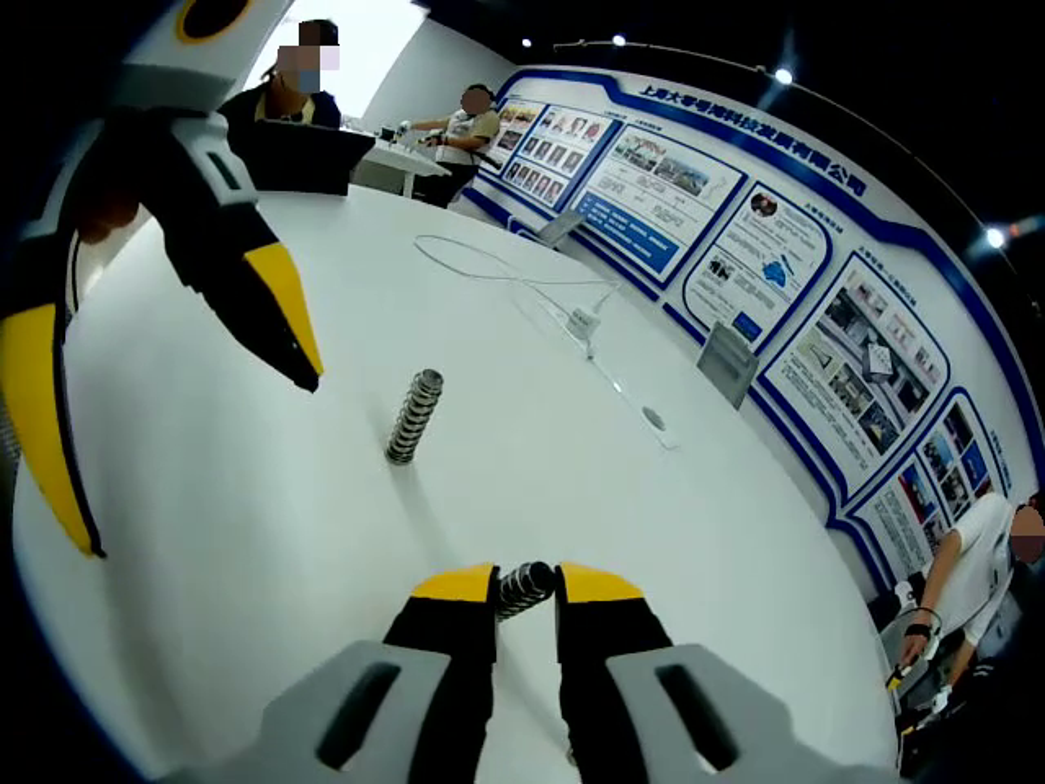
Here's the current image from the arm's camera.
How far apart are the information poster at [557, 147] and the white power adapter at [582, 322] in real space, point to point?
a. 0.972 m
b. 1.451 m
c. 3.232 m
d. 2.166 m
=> c.
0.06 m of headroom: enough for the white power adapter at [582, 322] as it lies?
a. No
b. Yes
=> b.
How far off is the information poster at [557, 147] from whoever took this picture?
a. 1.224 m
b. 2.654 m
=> b.
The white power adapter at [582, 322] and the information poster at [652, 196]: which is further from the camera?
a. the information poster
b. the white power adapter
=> a.
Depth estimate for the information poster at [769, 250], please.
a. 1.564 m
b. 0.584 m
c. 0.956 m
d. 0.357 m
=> a.
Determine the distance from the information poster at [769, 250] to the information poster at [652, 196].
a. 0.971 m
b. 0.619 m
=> a.
